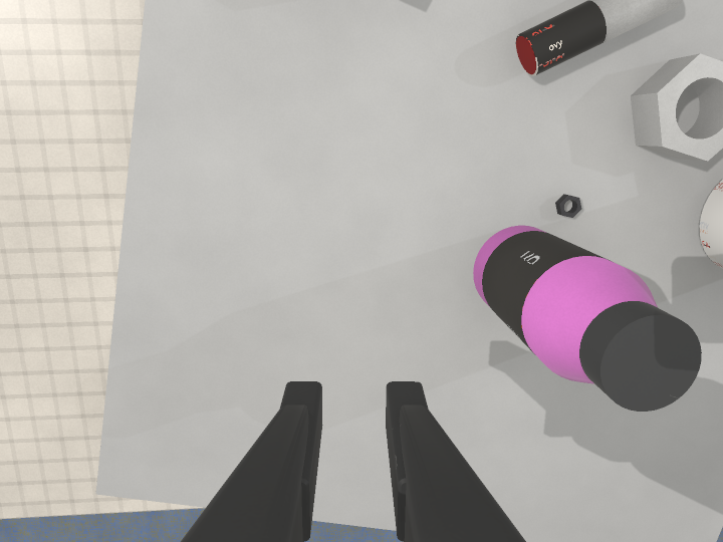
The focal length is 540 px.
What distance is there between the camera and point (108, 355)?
256 millimetres

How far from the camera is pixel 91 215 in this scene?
239 mm

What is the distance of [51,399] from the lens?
0.26 meters

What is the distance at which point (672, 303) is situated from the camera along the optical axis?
0.886 ft

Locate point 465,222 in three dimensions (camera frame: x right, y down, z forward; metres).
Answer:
(0.048, -0.023, 0.252)

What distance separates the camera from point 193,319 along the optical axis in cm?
25.4

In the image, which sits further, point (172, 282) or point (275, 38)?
point (172, 282)

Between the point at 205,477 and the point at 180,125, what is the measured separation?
0.17m

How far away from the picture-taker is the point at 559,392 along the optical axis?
0.28 metres

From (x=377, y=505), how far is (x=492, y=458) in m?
0.07

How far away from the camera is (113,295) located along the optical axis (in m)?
0.25

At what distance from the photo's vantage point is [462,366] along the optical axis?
0.27 metres

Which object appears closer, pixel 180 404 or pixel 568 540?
pixel 180 404

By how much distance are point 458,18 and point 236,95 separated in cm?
10.0

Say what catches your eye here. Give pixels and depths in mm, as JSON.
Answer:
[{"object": "bottle", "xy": [587, 317], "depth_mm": 168}, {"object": "nut", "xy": [573, 209], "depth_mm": 251}, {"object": "battery", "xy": [583, 30], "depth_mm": 217}]

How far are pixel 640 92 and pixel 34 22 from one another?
0.26 metres

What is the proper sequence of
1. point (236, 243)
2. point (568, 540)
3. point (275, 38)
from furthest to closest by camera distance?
point (568, 540)
point (236, 243)
point (275, 38)

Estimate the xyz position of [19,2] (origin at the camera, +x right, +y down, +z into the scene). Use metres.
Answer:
(-0.137, -0.107, 0.216)
